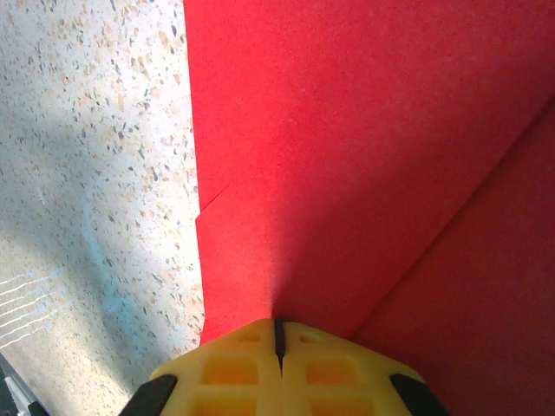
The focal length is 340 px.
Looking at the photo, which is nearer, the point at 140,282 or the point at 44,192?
the point at 140,282

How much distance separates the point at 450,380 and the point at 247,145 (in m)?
0.066

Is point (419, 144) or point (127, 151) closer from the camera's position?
point (419, 144)

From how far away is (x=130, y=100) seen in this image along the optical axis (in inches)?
4.19

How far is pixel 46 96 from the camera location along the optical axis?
145mm

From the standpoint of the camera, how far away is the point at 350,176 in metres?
0.068

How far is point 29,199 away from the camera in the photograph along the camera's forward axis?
20.4 centimetres

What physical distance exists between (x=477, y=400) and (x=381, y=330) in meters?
0.021

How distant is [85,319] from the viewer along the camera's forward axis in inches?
8.11

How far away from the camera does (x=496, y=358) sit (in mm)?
61

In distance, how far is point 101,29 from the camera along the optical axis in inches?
4.11

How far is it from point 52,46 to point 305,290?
13.2cm

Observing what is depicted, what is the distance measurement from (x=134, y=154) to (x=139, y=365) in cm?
11.5

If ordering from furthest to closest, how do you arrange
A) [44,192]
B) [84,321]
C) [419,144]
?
[84,321] → [44,192] → [419,144]

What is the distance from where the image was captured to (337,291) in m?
0.077

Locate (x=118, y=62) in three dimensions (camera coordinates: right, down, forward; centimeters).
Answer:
(-5.0, -4.6, 10.4)

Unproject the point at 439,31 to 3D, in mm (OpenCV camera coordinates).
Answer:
(25, -28, 51)
